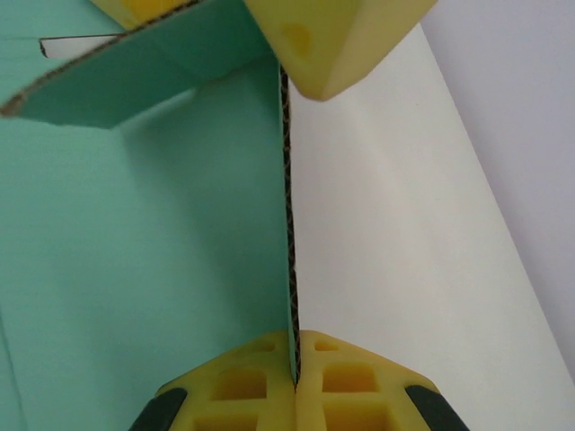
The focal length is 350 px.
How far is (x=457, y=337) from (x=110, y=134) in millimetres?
329

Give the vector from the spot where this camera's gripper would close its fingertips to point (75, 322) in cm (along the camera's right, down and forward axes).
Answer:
(-9.5, 1.2, 6.0)

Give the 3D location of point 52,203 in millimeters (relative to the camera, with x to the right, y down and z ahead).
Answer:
(-107, -5, 157)

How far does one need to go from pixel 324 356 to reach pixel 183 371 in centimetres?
12.5

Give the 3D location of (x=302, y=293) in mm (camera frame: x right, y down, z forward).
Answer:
(8, 51, 230)

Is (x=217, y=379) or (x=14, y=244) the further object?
(x=14, y=244)

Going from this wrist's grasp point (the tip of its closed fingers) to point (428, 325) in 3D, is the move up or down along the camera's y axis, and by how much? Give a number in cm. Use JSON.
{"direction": "down", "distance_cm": 6.0}

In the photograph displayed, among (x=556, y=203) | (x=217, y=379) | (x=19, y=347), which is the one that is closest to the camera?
(x=217, y=379)

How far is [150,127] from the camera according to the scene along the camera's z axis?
183mm

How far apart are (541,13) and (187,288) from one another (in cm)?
42.5

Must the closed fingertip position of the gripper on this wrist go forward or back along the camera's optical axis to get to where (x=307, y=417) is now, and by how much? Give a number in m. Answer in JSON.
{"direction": "back", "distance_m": 0.038}

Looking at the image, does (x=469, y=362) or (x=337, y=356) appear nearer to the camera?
(x=337, y=356)

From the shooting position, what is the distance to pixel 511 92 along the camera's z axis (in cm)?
39.5

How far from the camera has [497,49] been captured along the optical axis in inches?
15.30

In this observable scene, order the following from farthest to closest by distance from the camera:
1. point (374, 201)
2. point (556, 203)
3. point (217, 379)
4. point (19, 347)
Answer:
1. point (556, 203)
2. point (374, 201)
3. point (19, 347)
4. point (217, 379)

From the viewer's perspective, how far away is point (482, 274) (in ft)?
1.24

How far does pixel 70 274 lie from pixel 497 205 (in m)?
0.46

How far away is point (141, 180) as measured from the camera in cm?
17.8

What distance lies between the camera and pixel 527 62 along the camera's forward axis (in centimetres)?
37.4

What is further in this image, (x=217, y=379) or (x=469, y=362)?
(x=469, y=362)

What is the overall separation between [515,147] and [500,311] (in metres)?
0.19

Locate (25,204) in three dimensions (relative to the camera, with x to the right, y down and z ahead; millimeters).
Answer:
(-115, -5, 151)

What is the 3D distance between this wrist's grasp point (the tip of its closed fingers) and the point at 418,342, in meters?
0.23

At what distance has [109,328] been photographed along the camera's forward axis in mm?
160

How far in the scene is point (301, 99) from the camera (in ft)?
0.87

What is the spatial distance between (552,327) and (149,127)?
0.56 metres

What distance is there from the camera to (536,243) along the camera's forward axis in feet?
1.45
